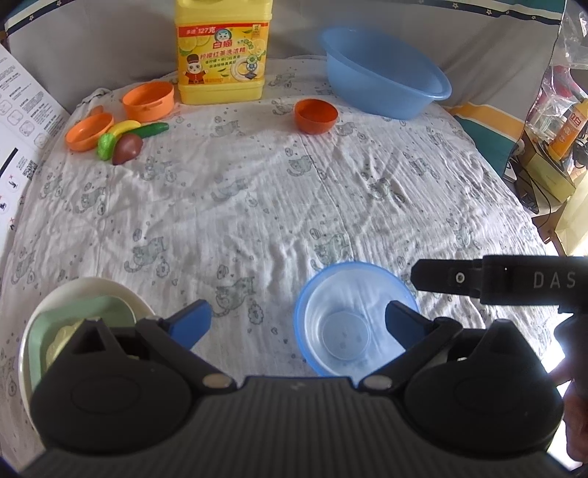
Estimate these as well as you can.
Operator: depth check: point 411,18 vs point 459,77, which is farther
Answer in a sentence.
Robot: Between point 411,18 and point 459,77, the more distant from the lens is point 459,77.
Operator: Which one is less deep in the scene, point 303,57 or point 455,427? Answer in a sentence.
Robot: Of point 303,57 and point 455,427, the one in front from the camera's view is point 455,427.
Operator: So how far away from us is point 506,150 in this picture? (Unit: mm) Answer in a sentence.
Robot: Along the camera's viewing axis, point 506,150 is 474 millimeters out.
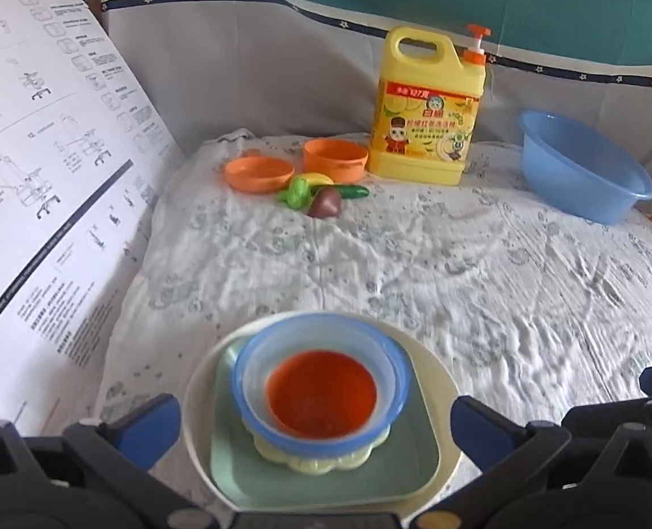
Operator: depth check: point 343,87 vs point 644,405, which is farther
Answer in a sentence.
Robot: Between point 343,87 and point 644,405, the more distant from the lens is point 343,87.
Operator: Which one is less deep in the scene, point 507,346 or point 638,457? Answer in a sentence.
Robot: Of point 507,346 and point 638,457, the one in front from the camera's view is point 638,457.
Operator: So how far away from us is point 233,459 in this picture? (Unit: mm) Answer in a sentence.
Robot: Along the camera's viewing axis, point 233,459 is 239 millimeters out.
